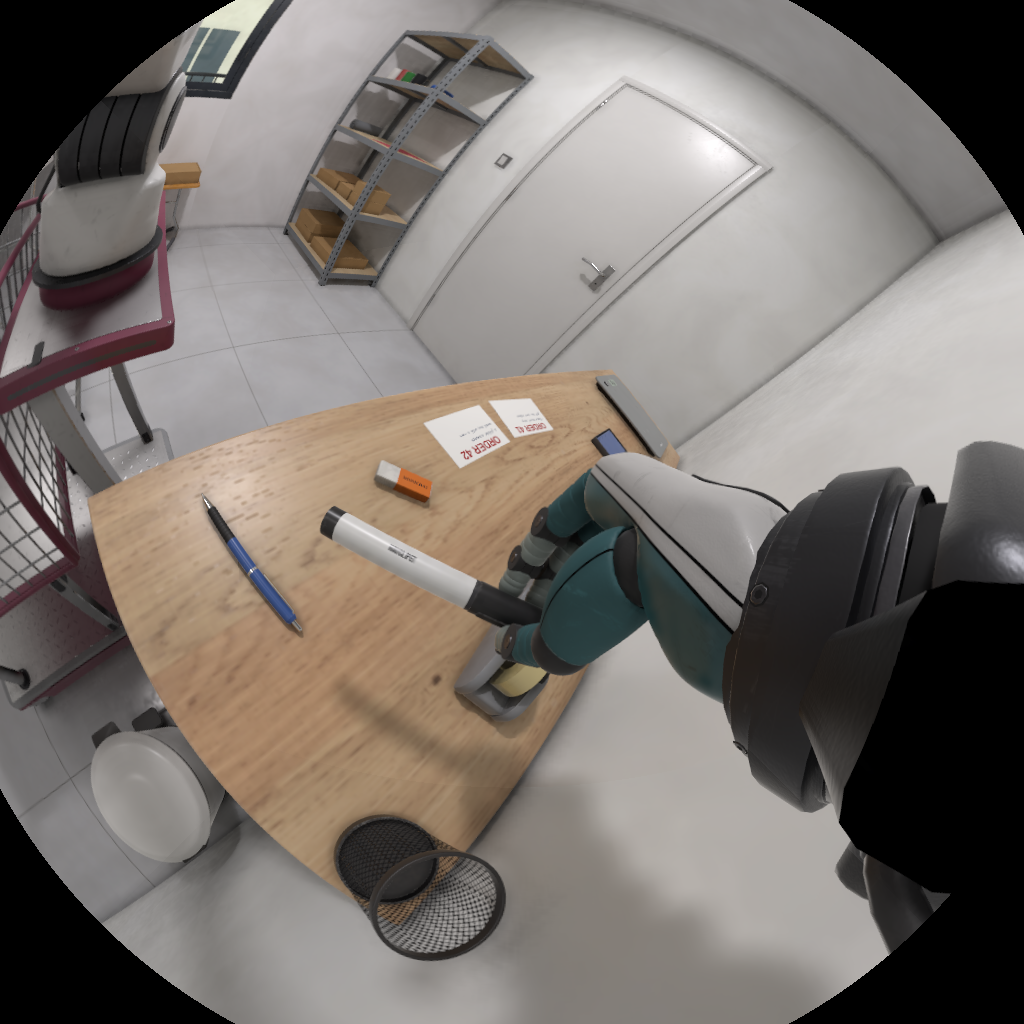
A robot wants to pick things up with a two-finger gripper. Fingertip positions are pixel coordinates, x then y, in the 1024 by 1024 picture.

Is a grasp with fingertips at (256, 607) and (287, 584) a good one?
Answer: Yes

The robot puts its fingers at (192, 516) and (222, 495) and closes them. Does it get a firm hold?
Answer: No

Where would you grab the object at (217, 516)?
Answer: [[230, 575], [261, 552]]

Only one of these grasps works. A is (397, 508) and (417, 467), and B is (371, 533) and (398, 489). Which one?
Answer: A

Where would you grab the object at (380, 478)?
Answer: [[368, 471], [433, 494]]

